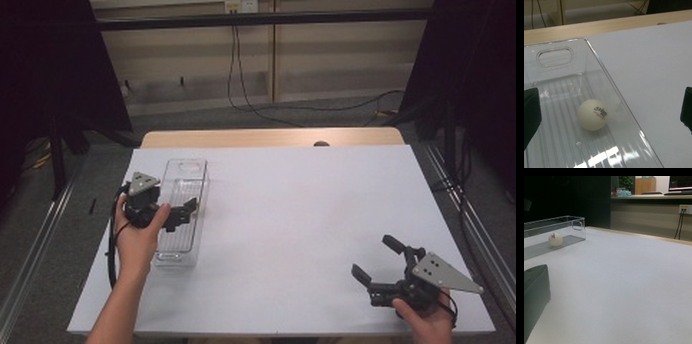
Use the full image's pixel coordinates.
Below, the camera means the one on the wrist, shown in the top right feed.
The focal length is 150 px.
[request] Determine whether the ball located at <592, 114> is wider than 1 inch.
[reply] Yes.
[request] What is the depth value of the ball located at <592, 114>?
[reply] 184 millimetres.
